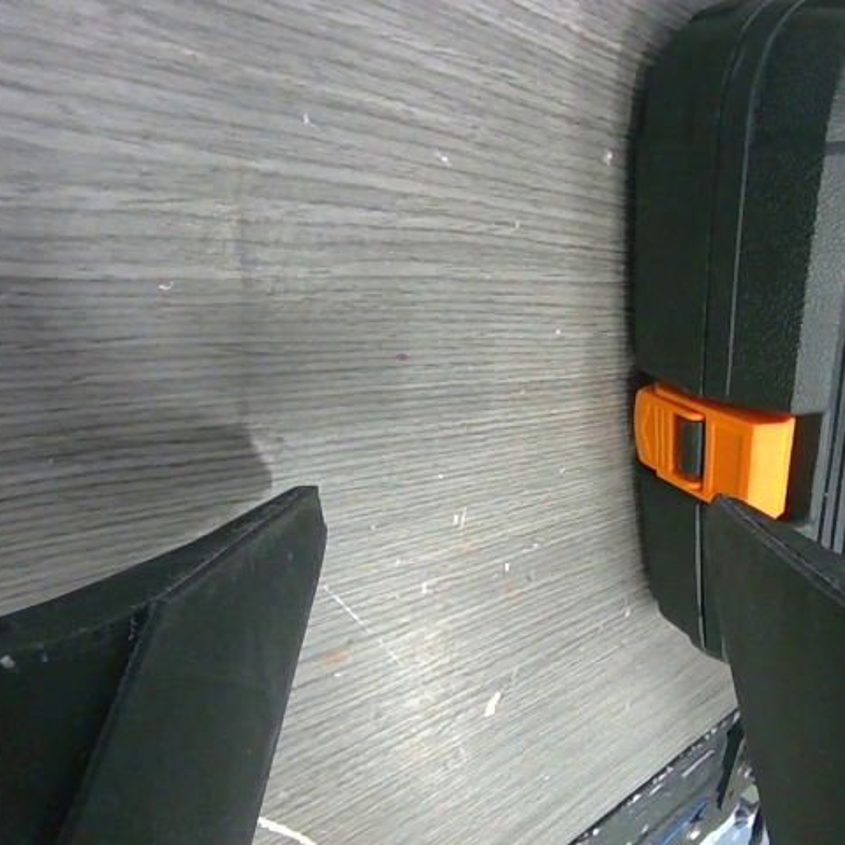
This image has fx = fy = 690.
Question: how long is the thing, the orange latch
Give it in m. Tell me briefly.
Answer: Around 0.051 m long.

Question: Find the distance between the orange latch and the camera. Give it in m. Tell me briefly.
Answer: 0.217 m or so.

